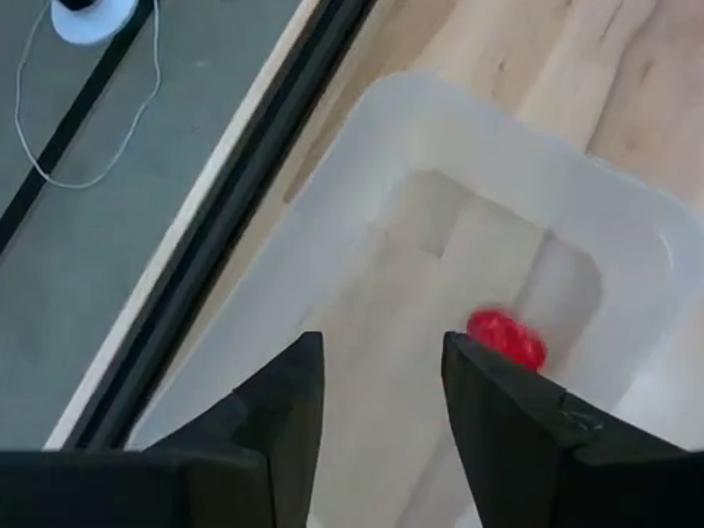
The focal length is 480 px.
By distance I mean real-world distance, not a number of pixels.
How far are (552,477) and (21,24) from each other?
1909mm

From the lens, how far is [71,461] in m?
0.035

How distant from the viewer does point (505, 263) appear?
8.58 inches

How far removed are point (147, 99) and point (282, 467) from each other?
4.621ft

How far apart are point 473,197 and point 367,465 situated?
13.3 centimetres

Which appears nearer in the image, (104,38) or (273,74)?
(273,74)

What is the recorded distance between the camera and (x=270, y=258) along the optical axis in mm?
226

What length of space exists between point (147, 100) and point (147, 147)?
0.138m

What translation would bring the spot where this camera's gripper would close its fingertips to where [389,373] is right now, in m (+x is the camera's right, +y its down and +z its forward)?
(0.010, 0.030, 0.110)

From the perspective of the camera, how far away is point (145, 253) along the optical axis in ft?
3.891

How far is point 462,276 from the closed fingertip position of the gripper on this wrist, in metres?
0.121

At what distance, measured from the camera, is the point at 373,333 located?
0.225m

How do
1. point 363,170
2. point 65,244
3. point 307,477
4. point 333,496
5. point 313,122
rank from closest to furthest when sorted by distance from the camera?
point 307,477, point 333,496, point 363,170, point 313,122, point 65,244

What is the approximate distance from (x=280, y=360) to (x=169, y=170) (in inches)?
48.94

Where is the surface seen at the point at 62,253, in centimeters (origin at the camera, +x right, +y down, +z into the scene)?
(-77.5, -2.9, 124.6)

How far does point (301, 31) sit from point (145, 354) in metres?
0.182

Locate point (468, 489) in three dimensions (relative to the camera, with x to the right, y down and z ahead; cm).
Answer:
(5.0, 9.6, 20.3)

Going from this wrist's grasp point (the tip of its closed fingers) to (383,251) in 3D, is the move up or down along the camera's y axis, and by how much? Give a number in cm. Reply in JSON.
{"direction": "up", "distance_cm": 2.6}

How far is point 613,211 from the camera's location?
0.213 meters

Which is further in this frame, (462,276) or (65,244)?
(65,244)

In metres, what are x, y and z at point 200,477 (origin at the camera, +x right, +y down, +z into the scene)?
(-0.012, 0.017, 0.038)

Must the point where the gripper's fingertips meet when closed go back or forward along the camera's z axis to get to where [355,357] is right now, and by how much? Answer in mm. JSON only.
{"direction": "forward", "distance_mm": 115}

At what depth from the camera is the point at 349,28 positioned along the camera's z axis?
25.1 centimetres

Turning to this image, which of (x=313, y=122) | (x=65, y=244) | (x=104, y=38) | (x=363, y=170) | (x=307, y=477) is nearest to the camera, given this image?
(x=307, y=477)

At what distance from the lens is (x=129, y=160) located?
1249 mm

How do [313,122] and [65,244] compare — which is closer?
[313,122]

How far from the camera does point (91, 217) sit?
124.4cm
